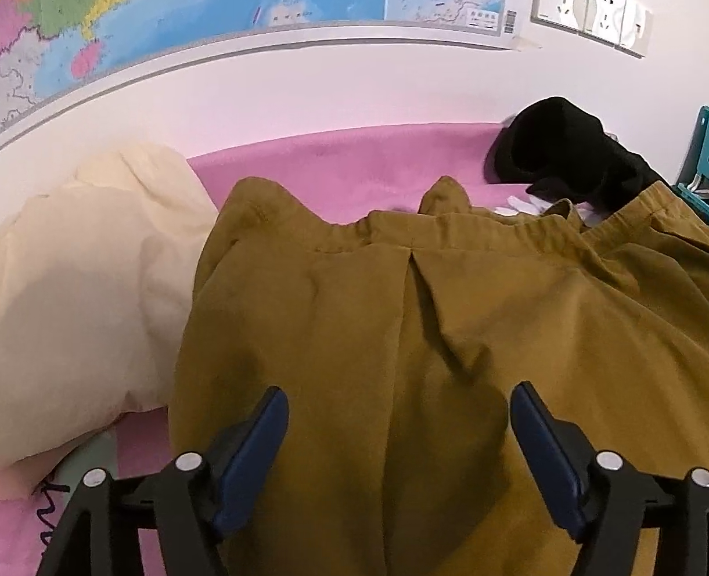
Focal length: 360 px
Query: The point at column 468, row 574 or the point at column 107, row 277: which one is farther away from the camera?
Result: The farther one is the point at column 107, row 277.
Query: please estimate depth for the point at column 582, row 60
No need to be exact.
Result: 339 millimeters or so.
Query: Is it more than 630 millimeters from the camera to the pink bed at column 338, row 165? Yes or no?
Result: No.
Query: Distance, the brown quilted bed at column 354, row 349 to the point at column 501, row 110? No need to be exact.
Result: No brown quilted bed in view, so I can't say.
